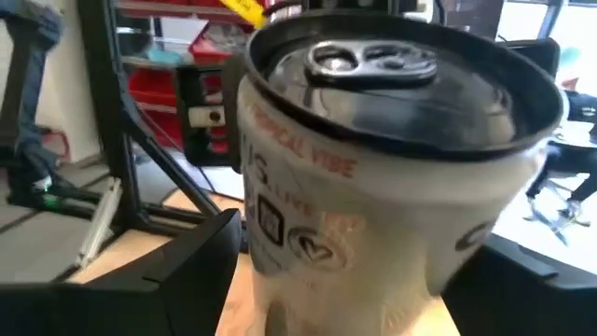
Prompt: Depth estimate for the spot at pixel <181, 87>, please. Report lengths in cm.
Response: I'd estimate 15.4 cm.

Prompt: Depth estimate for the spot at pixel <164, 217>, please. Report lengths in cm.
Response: I'd estimate 61.1 cm.

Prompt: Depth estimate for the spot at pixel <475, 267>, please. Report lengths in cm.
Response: I'd estimate 7.5 cm.

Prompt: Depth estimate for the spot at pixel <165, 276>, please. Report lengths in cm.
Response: I'd estimate 6.0 cm.

